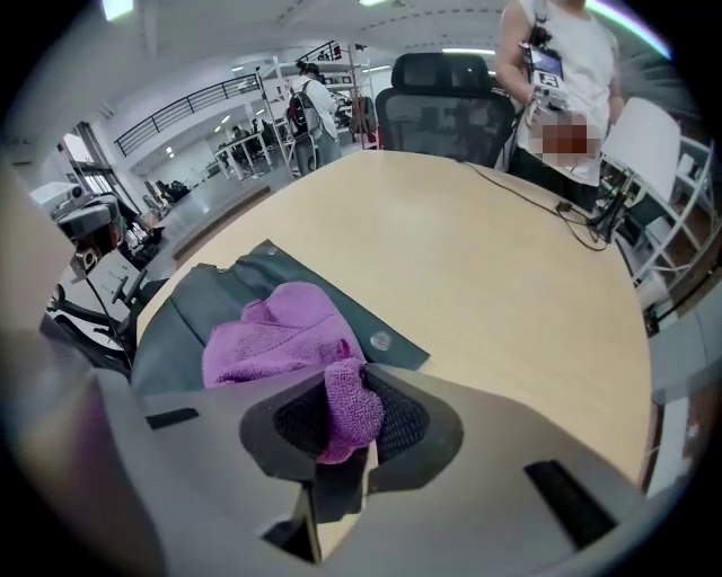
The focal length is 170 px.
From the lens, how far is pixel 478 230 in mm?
245

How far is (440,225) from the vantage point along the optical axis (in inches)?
10.27

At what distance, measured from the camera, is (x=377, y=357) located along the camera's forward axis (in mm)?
145

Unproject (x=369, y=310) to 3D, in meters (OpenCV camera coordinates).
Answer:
(0.013, 0.030, 0.187)

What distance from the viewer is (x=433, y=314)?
17.3 cm

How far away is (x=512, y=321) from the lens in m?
0.152

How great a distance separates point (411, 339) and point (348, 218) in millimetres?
242

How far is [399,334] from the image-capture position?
158mm

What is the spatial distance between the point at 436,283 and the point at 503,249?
0.142m

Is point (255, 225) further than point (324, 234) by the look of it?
Yes

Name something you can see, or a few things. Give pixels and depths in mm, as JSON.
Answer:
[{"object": "snap stud", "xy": [381, 339], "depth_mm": 156}]

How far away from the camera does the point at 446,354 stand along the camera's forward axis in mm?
147

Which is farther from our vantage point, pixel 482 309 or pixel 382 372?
pixel 482 309

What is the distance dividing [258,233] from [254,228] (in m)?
0.041

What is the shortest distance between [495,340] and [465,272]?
0.306ft

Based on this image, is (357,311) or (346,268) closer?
(357,311)

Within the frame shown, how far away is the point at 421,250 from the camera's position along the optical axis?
23.2 centimetres

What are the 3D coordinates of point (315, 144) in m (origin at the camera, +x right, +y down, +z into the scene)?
(-0.420, -1.386, 1.394)
